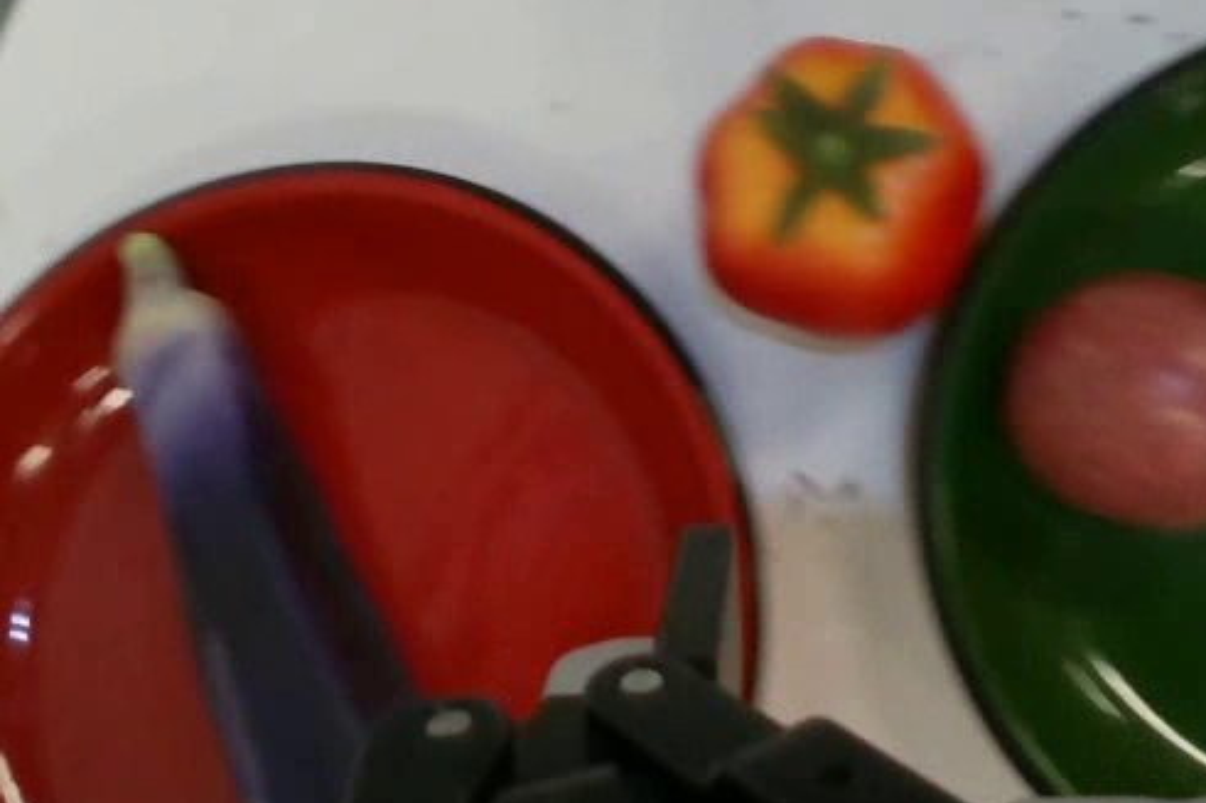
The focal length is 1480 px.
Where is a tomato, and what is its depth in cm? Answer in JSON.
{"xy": [841, 185], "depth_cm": 34.5}
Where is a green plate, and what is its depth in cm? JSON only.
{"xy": [1155, 701], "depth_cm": 36.4}
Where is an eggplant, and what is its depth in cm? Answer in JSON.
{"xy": [219, 529], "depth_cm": 37.7}
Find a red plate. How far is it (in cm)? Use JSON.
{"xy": [492, 433], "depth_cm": 40.6}
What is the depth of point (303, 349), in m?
0.418
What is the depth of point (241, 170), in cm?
44.0
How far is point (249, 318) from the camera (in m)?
0.415
